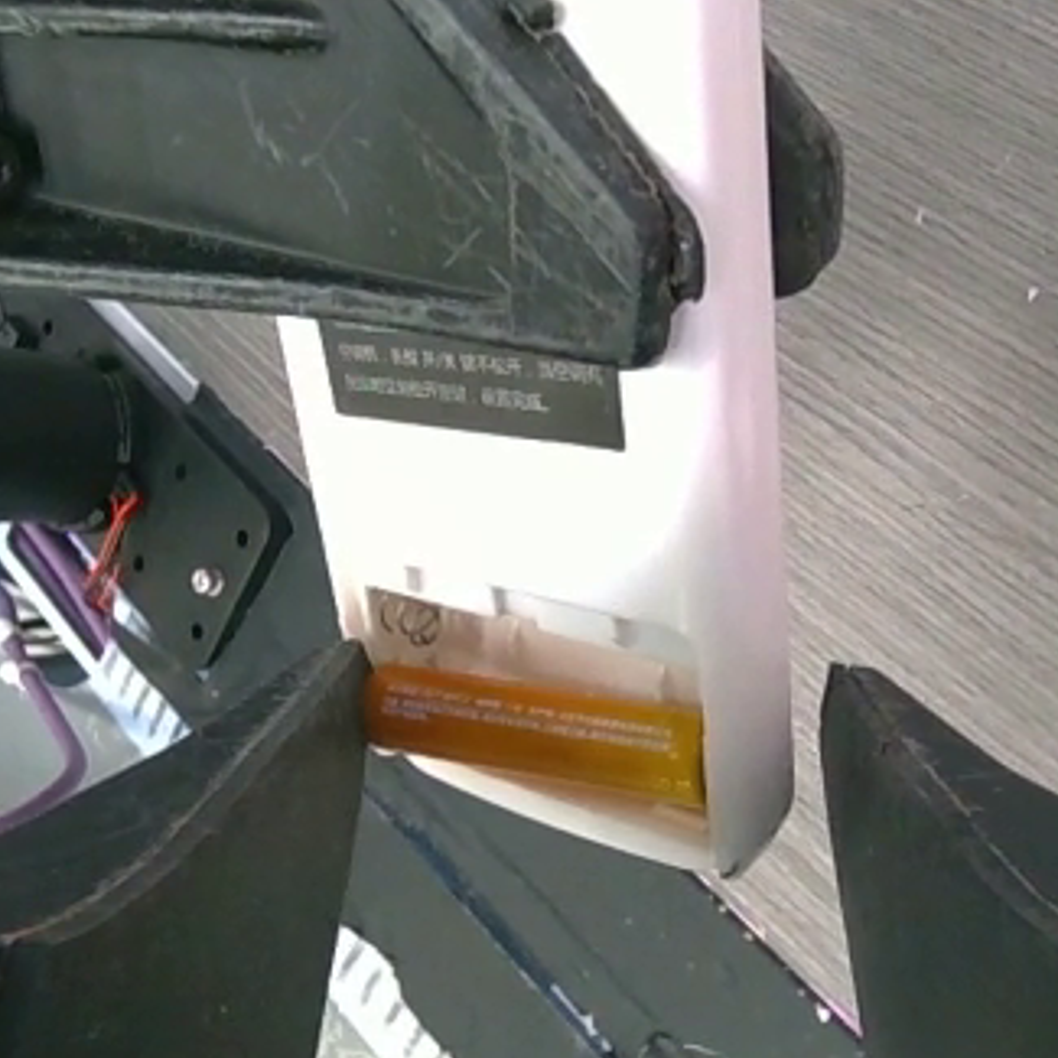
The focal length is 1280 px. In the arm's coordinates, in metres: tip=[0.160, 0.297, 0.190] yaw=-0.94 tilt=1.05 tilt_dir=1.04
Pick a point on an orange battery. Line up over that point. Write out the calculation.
Orange battery: at (493, 724)
Spot straight below the gripper: (593, 683)
Offset right in the image ≈ 0.000 m
Offset up in the image ≈ -0.002 m
Image right, in the arm's axes = (cos(yaw), sin(yaw)) = (cos(-0.94), sin(-0.94)) = (0.590, -0.808)
Image up, in the arm's axes = (-sin(yaw), cos(yaw)) = (0.808, 0.590)
Move = offset right · image right + offset up · image up = 0.000 · (0.590, -0.808) + (-0.002) · (0.808, 0.590) = (-0.002, -0.001) m
Target = tip + move = (0.160, 0.297) + (-0.002, -0.001) = (0.158, 0.296) m
Distance to move = √((-0.002)² + (-0.001)²) = 0.002 m
Lined up to begin with (within 0.02 m)? 0.002 < 0.02, so yes
